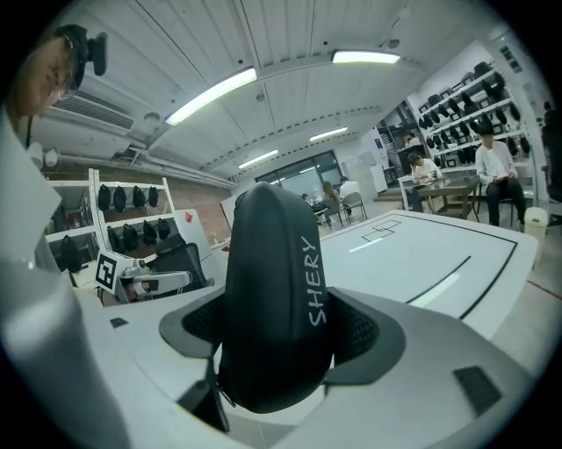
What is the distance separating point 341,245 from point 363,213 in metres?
3.706

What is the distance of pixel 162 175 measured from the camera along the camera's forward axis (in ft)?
6.920

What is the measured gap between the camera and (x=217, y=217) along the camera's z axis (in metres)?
3.674

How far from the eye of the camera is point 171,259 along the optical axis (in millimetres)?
1108

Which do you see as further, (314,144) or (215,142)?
(314,144)

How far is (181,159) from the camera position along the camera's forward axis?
2.446 metres

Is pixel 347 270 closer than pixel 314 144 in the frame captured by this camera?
Yes

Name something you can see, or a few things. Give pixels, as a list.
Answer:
- black case (263, 263)

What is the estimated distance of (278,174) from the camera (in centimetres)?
467.8

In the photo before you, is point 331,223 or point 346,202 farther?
point 331,223

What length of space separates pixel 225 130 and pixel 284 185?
280.5 cm

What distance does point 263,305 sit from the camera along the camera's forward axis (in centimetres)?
7.7

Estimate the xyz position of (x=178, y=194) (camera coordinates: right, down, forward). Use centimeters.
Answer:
(-221.9, -60.2, 243.6)

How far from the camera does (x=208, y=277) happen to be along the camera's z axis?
5.929ft

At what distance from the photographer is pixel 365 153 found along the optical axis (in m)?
4.189

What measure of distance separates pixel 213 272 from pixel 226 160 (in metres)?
2.878

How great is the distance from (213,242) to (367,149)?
6135 millimetres

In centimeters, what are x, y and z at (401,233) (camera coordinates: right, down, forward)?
(37.9, 3.7, 32.9)
